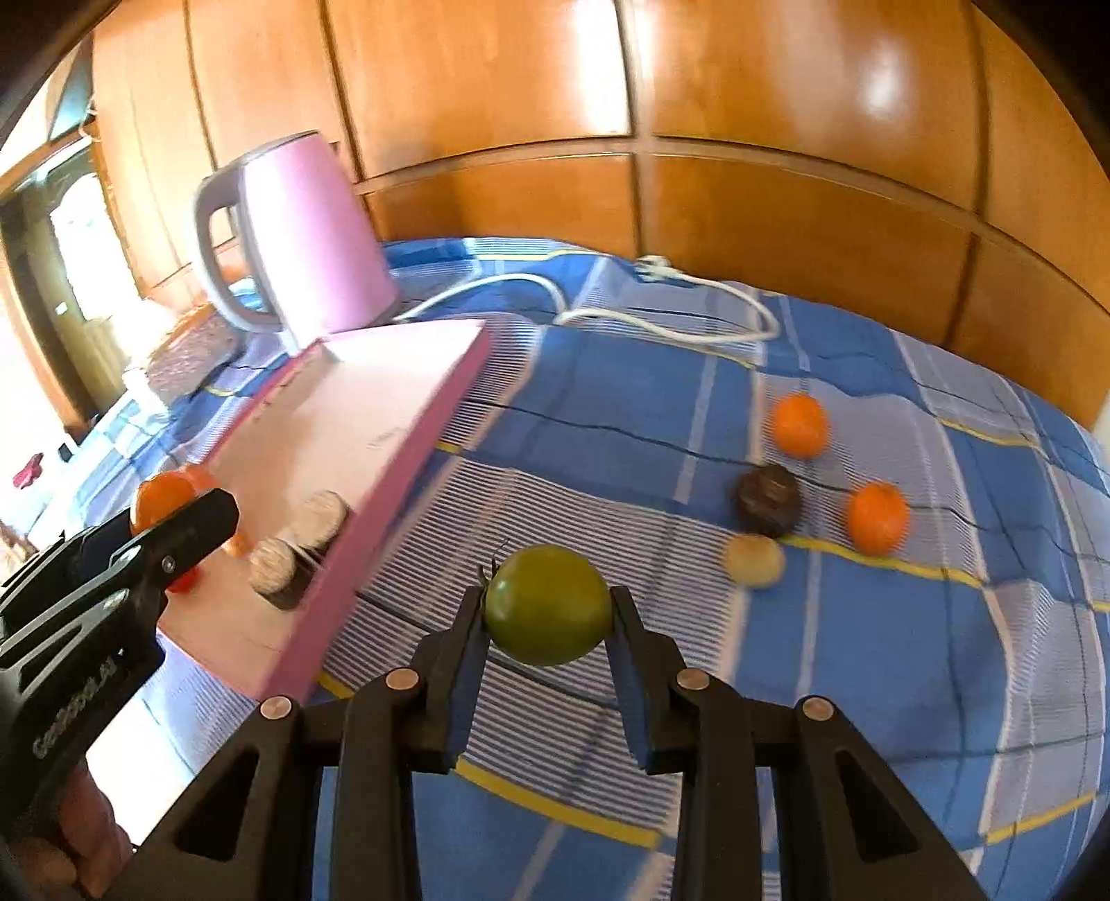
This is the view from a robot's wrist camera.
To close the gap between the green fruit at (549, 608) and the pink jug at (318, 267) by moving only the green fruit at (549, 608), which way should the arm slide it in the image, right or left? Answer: Left
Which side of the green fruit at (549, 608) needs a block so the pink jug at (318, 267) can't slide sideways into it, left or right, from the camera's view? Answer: Left
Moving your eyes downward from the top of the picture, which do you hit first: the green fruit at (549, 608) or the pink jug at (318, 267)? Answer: The pink jug
